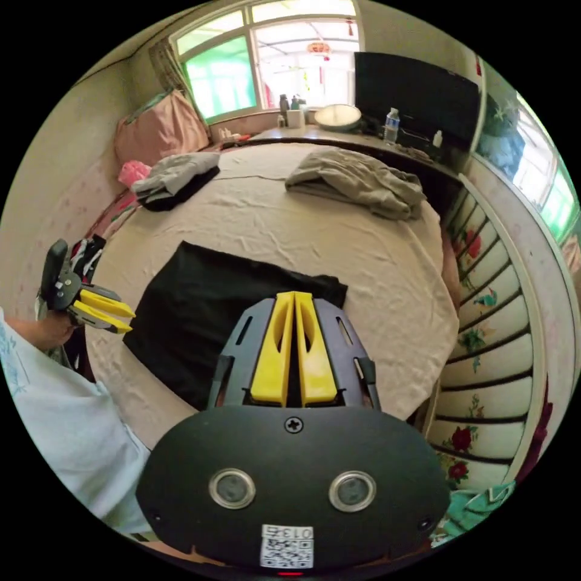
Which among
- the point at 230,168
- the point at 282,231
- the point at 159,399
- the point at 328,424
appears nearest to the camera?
the point at 328,424

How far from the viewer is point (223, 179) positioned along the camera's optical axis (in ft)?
1.835

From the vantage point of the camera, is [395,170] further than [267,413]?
Yes

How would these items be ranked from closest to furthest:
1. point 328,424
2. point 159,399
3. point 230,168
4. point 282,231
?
1. point 328,424
2. point 159,399
3. point 282,231
4. point 230,168

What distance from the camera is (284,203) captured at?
1.419ft

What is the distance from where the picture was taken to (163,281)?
0.316m

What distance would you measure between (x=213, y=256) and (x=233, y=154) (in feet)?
2.719

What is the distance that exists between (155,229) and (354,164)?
68.9 cm

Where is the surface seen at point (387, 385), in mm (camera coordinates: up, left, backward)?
(-140, -149, -213)

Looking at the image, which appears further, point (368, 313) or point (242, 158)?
point (242, 158)

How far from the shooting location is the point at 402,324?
0.837 feet

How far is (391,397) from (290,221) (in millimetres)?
414

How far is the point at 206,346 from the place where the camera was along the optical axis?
24.5 cm

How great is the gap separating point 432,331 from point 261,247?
1.261ft

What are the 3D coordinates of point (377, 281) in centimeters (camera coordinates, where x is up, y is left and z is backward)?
(2.4, -16.5, -29.8)

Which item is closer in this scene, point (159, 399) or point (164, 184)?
point (159, 399)

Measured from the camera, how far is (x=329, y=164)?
0.405 metres

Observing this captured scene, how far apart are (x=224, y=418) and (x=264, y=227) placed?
0.402 m

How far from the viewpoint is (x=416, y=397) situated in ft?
0.640

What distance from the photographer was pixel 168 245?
1.303 ft

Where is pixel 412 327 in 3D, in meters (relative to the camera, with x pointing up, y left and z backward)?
(-0.058, -0.215, -0.251)

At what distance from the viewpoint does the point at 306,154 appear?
62.7 cm

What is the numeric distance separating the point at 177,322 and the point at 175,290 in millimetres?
74
